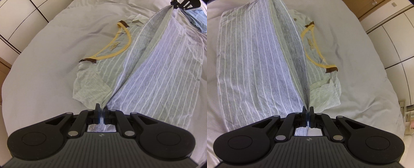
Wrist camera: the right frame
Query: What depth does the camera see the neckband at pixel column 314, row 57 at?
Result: Estimated at 34.5 cm.
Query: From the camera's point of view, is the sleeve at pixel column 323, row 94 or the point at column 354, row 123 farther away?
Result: The sleeve at pixel column 323, row 94, by depth.
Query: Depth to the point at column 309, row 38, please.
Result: It's 35.5 cm away.
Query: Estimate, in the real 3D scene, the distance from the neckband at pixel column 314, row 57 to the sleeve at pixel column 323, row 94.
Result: 14.2 cm or so.
